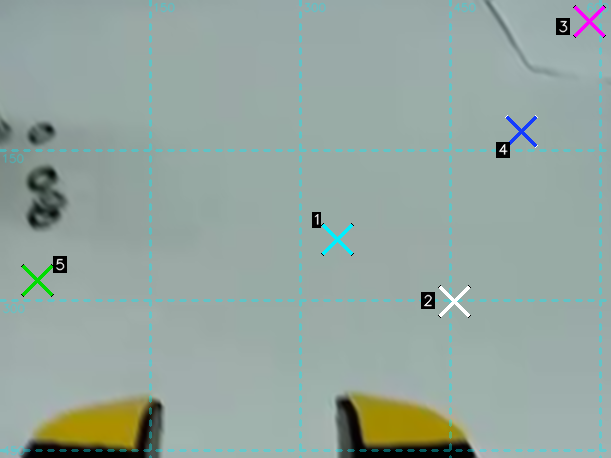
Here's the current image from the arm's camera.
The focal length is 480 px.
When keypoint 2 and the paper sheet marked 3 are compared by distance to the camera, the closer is keypoint 2.
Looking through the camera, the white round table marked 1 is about nine inches away.
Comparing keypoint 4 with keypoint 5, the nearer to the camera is keypoint 5.
